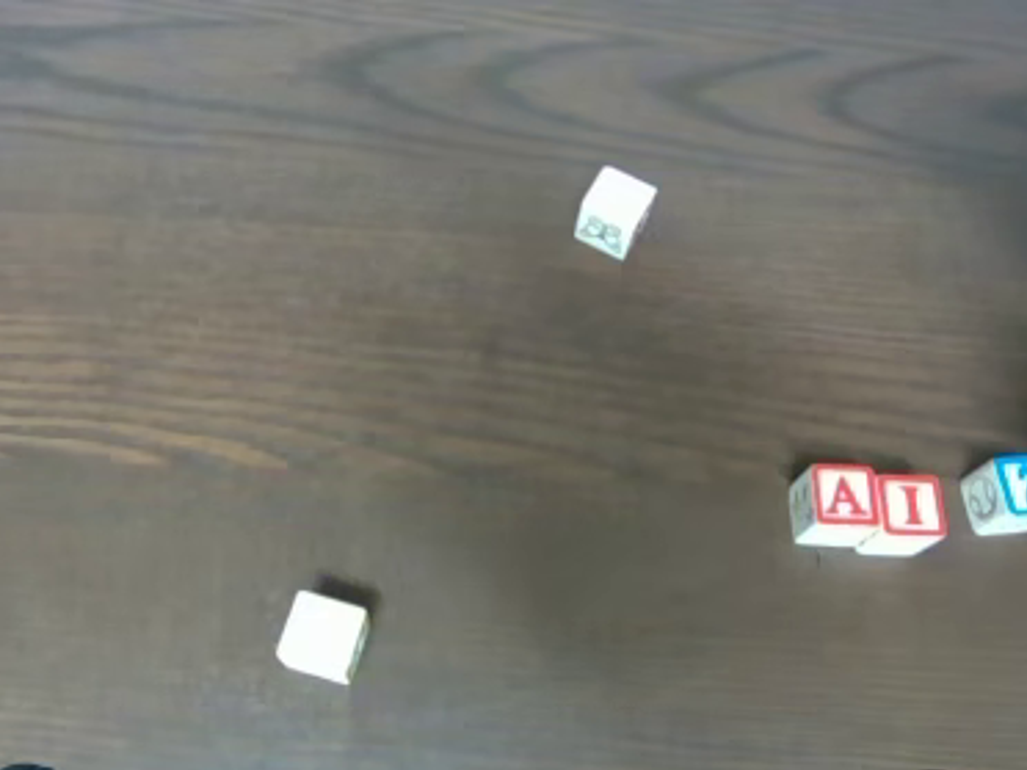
how far is the cube located at (x=1011, y=492) from the numbered block located at (x=835, y=514) in real life
1) 5 centimeters 2) 2 centimeters 3) 9 centimeters
3
How wide should I open the fingers to get around the pale block located at (x=332, y=622)?
1) 3 centimeters 2) 6 centimeters
1
